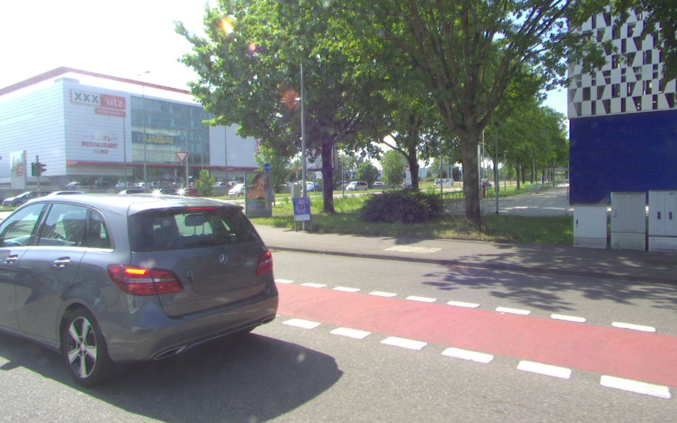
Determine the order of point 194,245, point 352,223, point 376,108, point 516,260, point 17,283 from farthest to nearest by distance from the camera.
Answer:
point 376,108 → point 352,223 → point 516,260 → point 17,283 → point 194,245

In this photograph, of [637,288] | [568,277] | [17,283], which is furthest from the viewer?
[568,277]

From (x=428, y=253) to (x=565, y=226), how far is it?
6.48 m

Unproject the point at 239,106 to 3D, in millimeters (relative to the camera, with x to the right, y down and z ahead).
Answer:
(-4561, -4686, 20541)

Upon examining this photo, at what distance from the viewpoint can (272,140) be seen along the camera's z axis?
23145mm

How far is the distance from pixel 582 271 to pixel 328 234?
29.1ft

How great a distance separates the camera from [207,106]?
843 inches

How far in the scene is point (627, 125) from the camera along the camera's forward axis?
22.5 m

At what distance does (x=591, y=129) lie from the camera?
23.5m

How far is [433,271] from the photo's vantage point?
925 centimetres

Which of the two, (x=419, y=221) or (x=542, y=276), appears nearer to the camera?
(x=542, y=276)

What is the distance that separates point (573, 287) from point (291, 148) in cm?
1737

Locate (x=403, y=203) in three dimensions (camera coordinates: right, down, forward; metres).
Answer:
(2.73, -0.31, 18.25)

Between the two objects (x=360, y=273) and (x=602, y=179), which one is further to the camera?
(x=602, y=179)

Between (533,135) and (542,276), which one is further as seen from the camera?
(533,135)

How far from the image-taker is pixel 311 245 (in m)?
13.3

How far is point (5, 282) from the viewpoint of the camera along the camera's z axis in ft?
14.3

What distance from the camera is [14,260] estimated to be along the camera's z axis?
4.40 meters

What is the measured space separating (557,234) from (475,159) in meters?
3.27

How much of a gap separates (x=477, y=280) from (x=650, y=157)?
65.2 feet

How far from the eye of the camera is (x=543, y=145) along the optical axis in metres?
53.5

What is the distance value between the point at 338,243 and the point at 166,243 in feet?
31.8

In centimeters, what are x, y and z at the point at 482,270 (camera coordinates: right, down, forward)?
(313, 124, 932)
